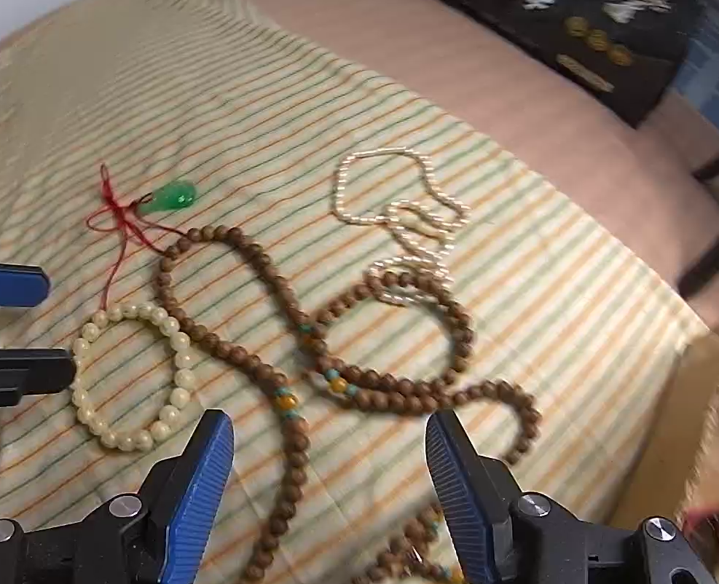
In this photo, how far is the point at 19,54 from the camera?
26.1 centimetres

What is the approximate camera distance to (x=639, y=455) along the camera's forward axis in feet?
0.522

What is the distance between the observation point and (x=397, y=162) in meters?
0.224

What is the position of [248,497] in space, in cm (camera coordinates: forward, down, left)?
(14.2, 7.2, 3.8)

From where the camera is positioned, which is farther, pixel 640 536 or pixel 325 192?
pixel 325 192

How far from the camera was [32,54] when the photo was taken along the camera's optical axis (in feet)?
0.853

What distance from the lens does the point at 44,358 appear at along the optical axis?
4.87 inches

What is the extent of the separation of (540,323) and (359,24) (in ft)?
0.838

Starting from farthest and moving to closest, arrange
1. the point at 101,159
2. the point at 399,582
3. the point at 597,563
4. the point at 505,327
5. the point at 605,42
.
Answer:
the point at 605,42
the point at 101,159
the point at 505,327
the point at 399,582
the point at 597,563

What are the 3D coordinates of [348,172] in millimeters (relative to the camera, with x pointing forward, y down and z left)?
(217, -59, 5)

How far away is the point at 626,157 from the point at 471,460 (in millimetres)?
267

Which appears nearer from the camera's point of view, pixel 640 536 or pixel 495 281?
pixel 640 536

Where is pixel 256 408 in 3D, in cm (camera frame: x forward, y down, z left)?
(15.7, 4.3, 3.8)

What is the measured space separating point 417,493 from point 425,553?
0.074 feet

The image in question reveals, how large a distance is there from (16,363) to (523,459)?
7.32 inches

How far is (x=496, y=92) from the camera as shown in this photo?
272 mm

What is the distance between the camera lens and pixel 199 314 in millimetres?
174

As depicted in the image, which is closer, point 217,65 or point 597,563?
point 597,563

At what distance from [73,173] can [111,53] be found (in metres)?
0.124

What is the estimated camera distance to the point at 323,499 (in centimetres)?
14.4

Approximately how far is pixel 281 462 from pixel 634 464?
0.148 metres

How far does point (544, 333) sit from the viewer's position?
184 millimetres

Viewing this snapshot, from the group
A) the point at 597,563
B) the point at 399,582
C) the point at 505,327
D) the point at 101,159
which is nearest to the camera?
the point at 597,563
